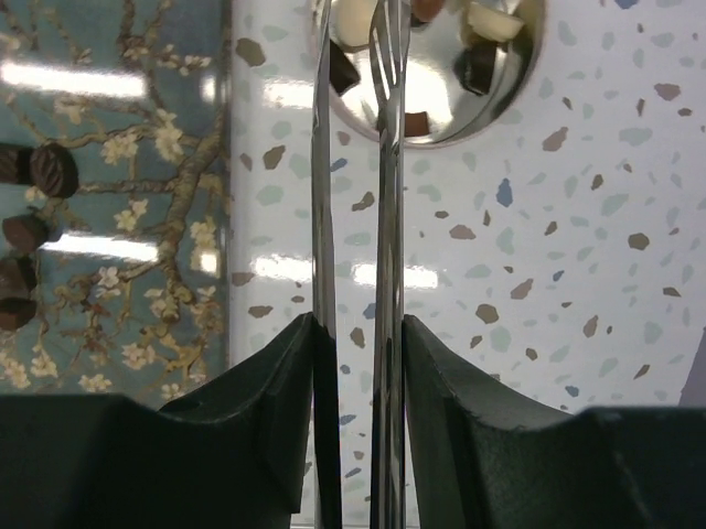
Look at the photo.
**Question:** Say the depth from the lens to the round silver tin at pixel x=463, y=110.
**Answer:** Approximately 0.311 m.

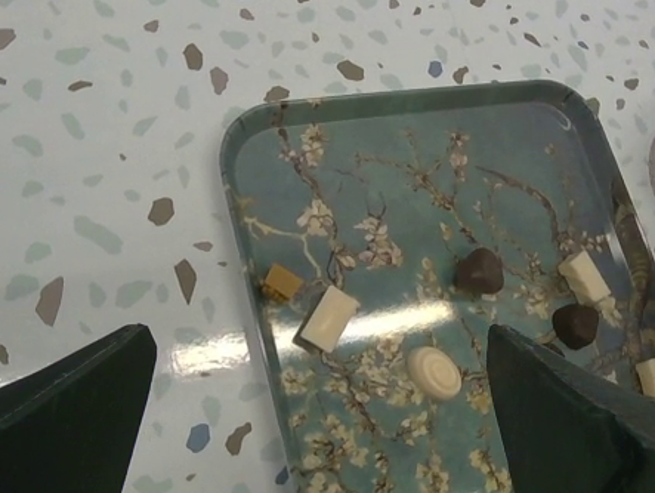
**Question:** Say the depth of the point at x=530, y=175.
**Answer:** Approximately 0.434 m.

